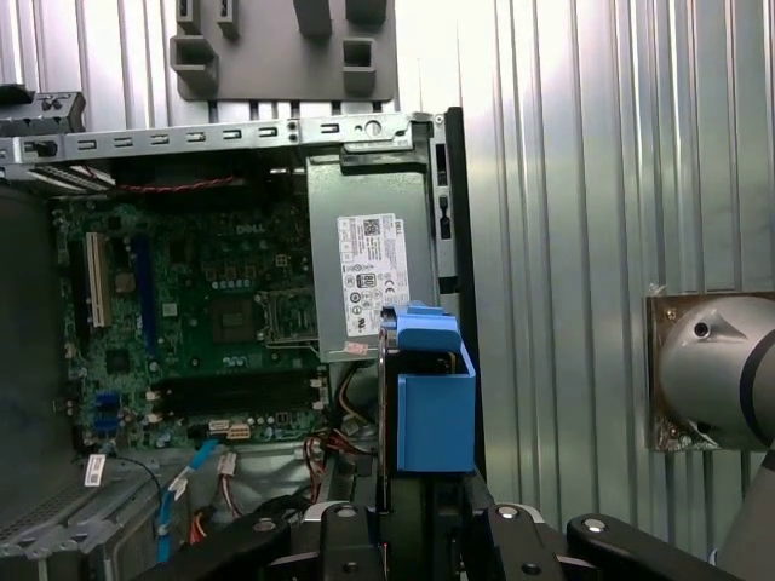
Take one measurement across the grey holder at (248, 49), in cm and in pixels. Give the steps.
True size: about 20.4 cm
Edges: (170, 50), (395, 50)
Size in the image = 395 - 170 = 225 px
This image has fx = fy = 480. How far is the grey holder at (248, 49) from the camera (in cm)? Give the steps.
Distance from the camera = focal length * true size / size in the image = 480 * 20.4 / 225 = 43.5 cm
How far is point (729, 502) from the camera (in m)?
0.49
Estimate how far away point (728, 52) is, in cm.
48.0
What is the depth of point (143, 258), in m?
0.44
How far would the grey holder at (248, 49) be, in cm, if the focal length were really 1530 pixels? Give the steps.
Distance from the camera = focal length * true size / size in the image = 1530 * 20.4 / 225 = 138.7 cm
